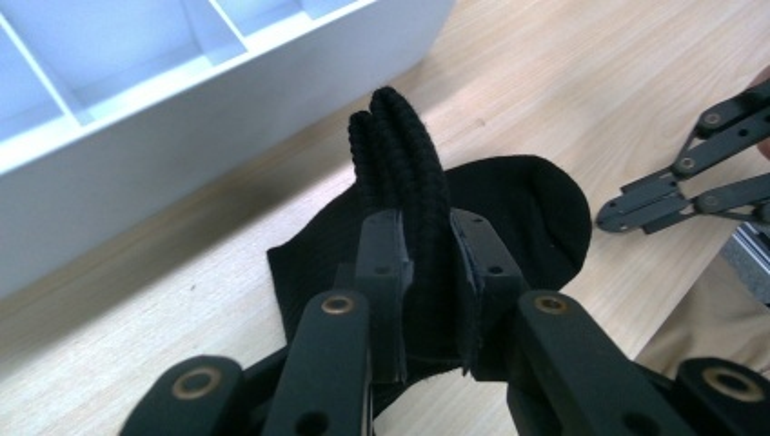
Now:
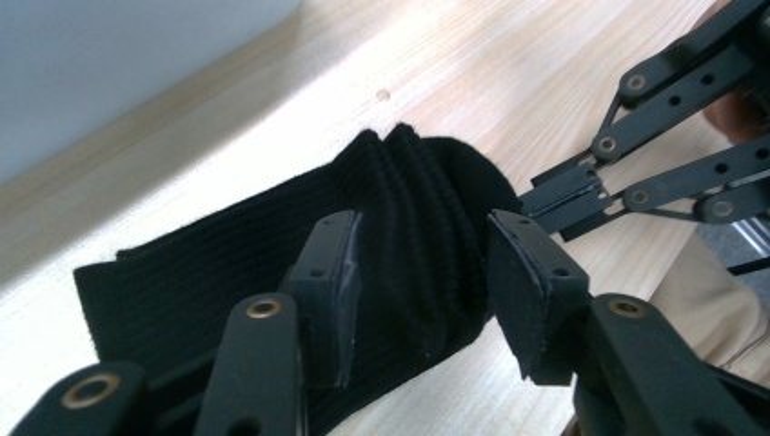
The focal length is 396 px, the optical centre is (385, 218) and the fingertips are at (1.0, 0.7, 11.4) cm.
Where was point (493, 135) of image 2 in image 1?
[565, 155]
